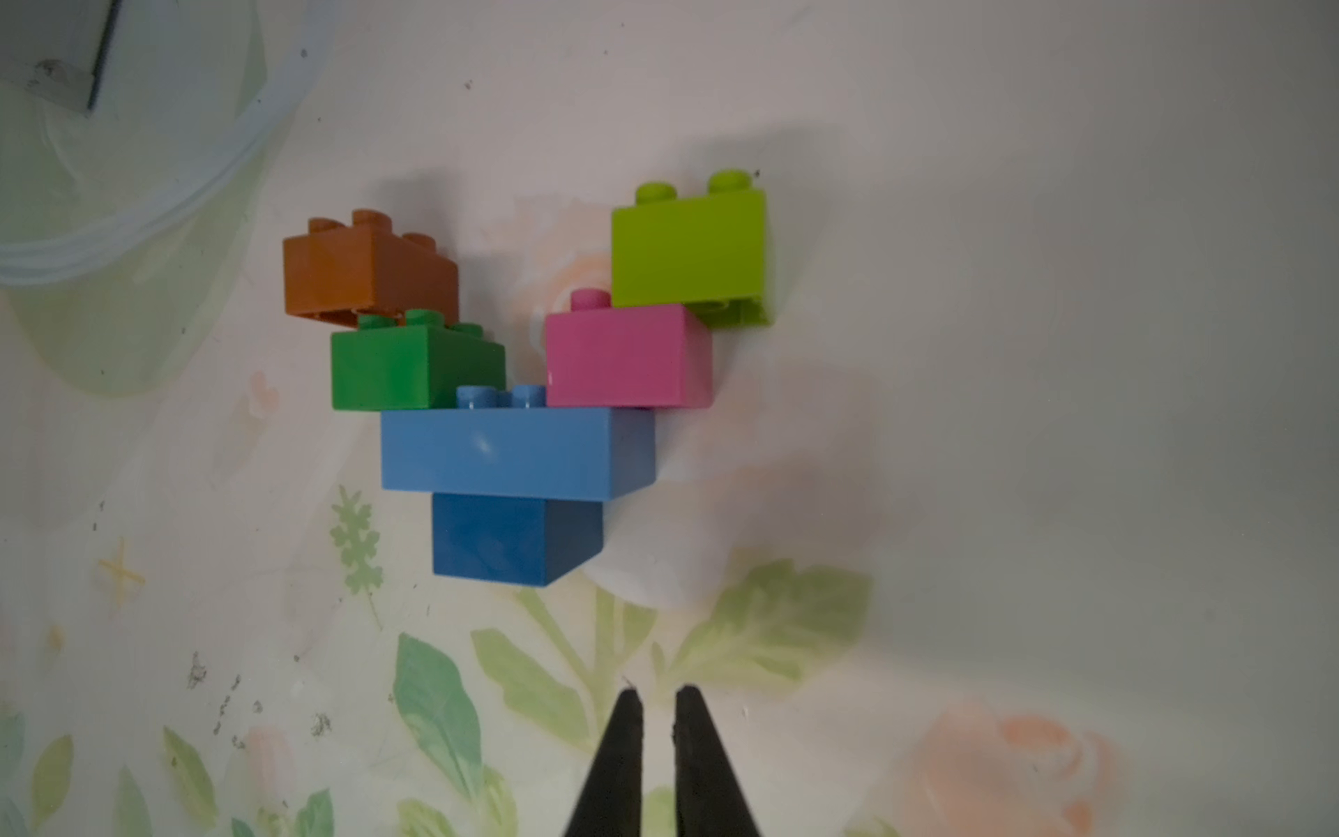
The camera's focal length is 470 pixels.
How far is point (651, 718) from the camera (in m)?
0.141
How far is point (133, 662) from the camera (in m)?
0.215
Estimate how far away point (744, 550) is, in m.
0.130
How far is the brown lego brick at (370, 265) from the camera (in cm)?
12.8
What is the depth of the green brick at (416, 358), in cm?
11.5
